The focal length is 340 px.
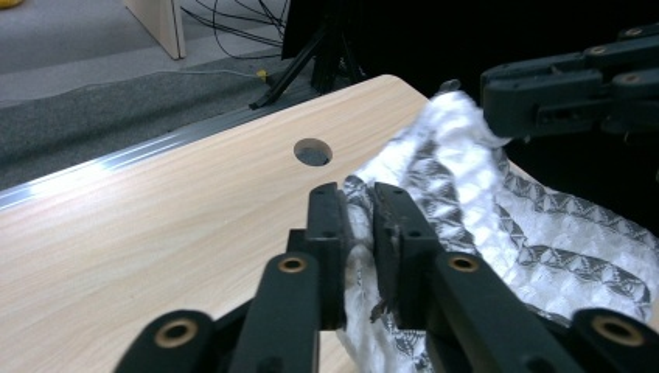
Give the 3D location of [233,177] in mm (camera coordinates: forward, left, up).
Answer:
(374, 106, 10)

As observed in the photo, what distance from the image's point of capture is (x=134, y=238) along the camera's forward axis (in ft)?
1.002

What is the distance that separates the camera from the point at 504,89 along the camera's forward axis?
5.43 inches

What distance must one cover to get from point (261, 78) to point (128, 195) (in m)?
1.319

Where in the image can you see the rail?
(117, 159)

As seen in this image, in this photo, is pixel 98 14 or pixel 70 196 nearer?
pixel 70 196

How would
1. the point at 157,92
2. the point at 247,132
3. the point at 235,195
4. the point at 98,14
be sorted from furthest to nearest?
the point at 98,14 → the point at 157,92 → the point at 247,132 → the point at 235,195

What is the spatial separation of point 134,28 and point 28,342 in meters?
1.754

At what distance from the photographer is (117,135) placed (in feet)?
3.885

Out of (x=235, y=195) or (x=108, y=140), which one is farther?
(x=108, y=140)

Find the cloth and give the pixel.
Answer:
(498, 226)

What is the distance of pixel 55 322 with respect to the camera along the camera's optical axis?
25.2cm

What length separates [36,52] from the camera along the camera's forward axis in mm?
1342

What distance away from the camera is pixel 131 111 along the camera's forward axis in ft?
4.145

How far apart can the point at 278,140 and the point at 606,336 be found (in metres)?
0.396

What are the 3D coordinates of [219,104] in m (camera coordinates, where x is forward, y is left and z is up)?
(1.389, 0.453, 0.338)

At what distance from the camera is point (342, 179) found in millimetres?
406

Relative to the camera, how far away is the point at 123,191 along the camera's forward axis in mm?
333

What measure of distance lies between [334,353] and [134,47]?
168.7cm
